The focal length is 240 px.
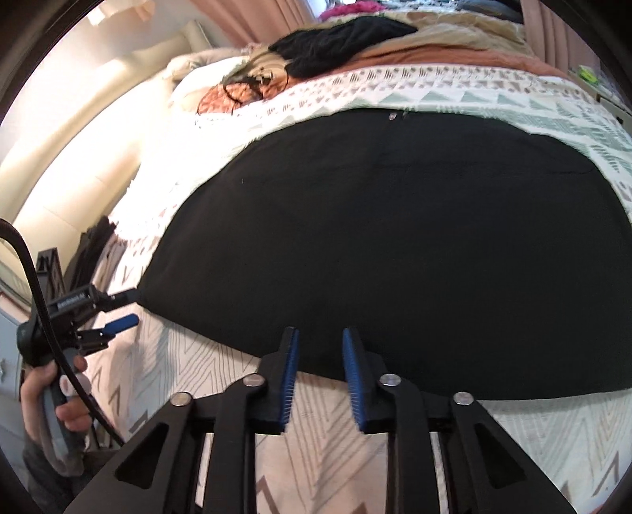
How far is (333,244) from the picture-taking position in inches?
8.45

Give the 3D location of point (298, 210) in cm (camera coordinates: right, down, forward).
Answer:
(-2.2, -6.6, 25.7)

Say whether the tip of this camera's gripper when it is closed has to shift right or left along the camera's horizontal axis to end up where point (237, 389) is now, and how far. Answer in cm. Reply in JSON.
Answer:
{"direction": "left", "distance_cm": 2.8}

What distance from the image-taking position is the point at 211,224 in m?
0.29

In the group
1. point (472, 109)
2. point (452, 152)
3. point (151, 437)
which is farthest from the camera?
point (472, 109)

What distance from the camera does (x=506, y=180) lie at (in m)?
0.19

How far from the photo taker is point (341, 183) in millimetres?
260

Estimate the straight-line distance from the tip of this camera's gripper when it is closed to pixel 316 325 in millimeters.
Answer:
47

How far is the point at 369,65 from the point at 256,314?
2.505 feet

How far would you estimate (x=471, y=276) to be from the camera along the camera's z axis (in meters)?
0.15

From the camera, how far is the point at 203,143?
583mm

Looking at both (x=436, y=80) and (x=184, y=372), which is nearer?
(x=184, y=372)

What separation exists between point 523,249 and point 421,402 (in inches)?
6.79

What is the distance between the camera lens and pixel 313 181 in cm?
27.8

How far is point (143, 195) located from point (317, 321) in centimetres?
72.6

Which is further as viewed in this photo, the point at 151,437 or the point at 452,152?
the point at 452,152

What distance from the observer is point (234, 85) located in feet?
2.20

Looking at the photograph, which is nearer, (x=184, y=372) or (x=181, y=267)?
(x=184, y=372)

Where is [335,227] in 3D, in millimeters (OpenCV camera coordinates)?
(15, -41, 226)

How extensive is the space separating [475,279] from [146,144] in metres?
1.30

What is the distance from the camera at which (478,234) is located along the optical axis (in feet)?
0.56

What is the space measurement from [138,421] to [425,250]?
0.34m

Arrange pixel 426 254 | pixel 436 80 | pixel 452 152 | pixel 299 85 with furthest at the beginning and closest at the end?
pixel 299 85 > pixel 436 80 > pixel 452 152 > pixel 426 254

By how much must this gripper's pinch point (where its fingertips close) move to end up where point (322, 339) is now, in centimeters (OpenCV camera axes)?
(0.2, 1.2, 4.0)

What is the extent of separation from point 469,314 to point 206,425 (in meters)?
0.16

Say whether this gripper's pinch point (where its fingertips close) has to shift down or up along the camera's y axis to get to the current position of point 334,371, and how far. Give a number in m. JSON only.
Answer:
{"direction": "down", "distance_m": 0.033}

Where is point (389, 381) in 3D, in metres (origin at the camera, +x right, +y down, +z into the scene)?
(0.024, 0.038, 0.076)
